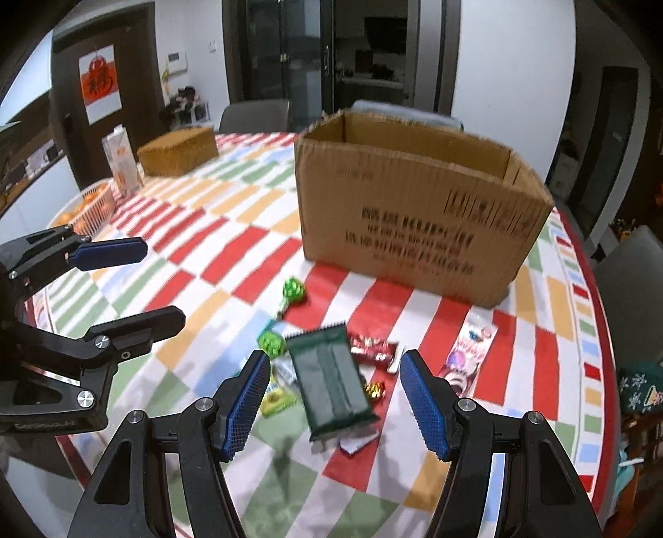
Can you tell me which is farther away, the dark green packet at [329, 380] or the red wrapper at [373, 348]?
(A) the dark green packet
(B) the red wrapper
B
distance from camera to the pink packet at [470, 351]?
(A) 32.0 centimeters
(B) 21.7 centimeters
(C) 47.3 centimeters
B
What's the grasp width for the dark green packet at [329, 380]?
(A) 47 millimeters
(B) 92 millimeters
A
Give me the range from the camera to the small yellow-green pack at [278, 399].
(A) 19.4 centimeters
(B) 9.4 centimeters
A
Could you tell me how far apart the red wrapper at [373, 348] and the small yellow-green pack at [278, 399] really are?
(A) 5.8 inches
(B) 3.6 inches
B
